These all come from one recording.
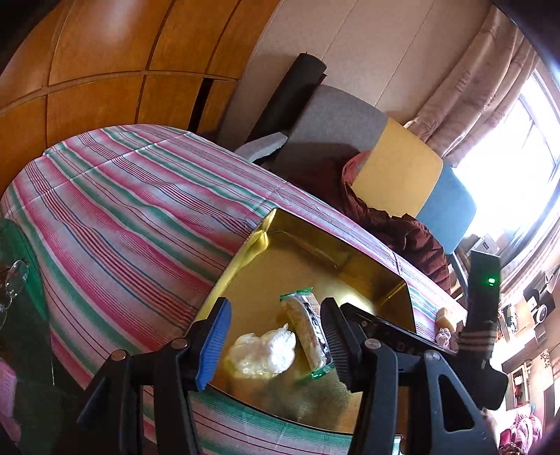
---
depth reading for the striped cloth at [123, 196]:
29 centimetres
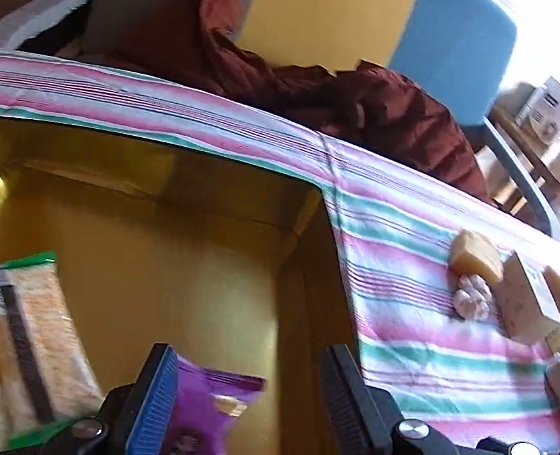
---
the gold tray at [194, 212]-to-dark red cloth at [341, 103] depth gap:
37 centimetres
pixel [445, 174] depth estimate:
70 centimetres
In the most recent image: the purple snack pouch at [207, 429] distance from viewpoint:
16 centimetres
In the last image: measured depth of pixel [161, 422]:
9 centimetres
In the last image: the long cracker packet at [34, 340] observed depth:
16 centimetres
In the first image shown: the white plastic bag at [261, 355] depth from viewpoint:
18 centimetres
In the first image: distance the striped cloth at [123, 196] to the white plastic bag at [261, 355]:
32 centimetres
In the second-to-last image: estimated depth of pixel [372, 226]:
74 centimetres
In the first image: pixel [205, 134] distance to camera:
109 centimetres
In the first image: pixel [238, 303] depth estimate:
25 centimetres
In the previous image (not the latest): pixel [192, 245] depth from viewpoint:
28 centimetres
